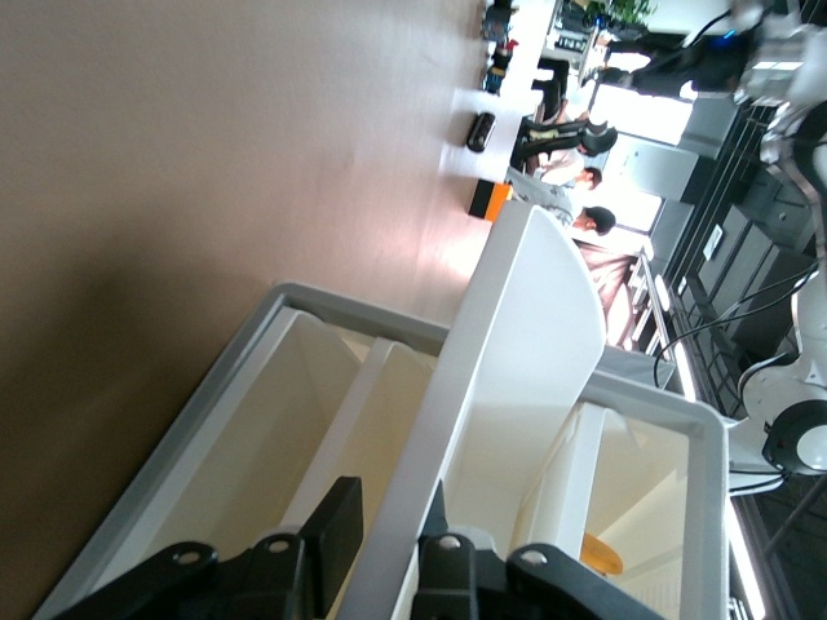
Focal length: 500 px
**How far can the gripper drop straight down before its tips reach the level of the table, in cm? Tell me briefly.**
The tips are 14.1 centimeters up.

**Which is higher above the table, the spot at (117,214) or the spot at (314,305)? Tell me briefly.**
It's the spot at (314,305).

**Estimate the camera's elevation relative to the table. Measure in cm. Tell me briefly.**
The camera is at 16.2 centimeters.

